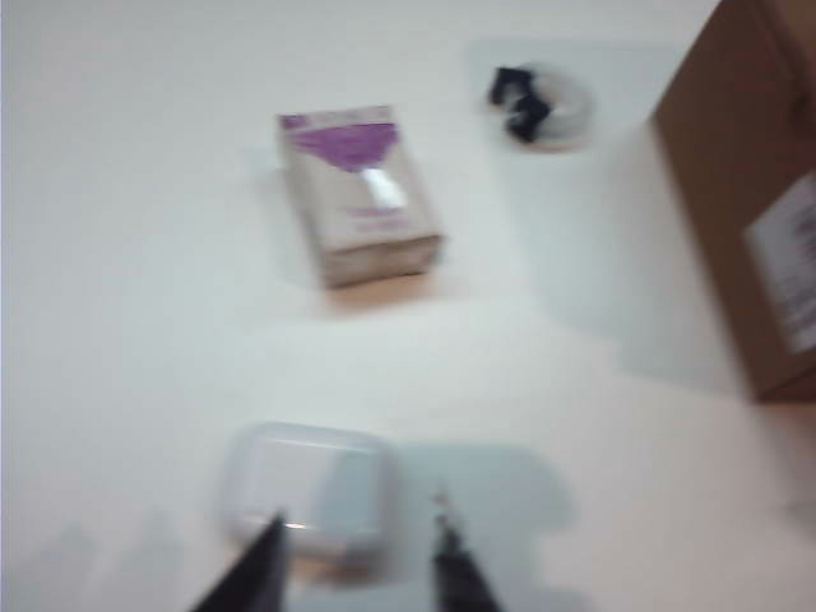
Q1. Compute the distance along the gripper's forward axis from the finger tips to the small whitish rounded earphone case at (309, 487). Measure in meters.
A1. 0.075 m

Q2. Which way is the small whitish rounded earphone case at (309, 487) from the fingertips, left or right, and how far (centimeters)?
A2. 2.8 cm left

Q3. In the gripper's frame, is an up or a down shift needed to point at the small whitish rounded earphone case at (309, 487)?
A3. down

